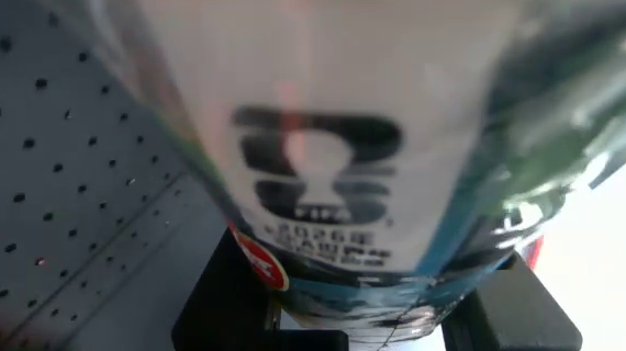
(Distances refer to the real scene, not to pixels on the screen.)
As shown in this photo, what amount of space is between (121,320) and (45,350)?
5.2 centimetres

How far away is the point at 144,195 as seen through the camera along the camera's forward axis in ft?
0.948

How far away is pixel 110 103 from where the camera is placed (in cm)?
22.5

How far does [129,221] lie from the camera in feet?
0.945

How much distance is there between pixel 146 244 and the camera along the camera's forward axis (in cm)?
32.1

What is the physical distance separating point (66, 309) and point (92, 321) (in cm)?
3.2

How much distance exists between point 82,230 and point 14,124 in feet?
0.309

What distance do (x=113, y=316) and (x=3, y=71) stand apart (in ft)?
0.701

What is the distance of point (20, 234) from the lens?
21.7 centimetres

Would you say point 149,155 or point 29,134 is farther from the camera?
point 149,155

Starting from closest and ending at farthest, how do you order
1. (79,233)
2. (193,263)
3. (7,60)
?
(7,60) < (79,233) < (193,263)

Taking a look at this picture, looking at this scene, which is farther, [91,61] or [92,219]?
[92,219]

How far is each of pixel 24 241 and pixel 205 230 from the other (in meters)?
0.141

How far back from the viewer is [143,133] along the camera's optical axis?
0.847ft

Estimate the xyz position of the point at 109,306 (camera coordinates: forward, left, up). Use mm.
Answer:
(309, 172, -111)

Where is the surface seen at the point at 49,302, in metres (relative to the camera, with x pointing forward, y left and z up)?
(0.261, 0.186, -0.090)

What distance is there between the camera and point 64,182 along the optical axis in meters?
0.225

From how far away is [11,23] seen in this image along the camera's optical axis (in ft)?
0.538

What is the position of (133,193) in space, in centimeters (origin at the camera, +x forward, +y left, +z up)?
(27.7, 13.5, -1.3)

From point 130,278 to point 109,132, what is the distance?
0.148 metres

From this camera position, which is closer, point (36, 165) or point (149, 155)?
point (36, 165)

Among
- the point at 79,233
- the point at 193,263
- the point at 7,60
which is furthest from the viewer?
the point at 193,263

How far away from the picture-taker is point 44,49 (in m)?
0.180
